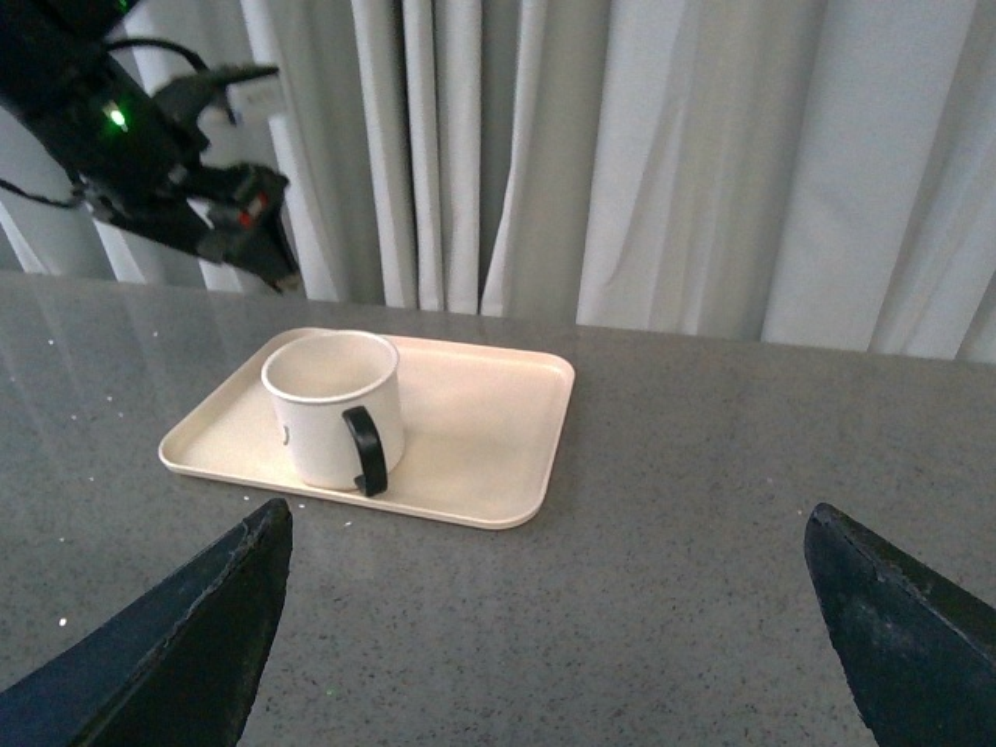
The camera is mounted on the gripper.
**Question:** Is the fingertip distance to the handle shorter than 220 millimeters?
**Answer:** No.

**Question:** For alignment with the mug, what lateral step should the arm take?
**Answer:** Left 140 millimeters.

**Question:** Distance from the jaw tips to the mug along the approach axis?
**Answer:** Approx. 341 millimeters.

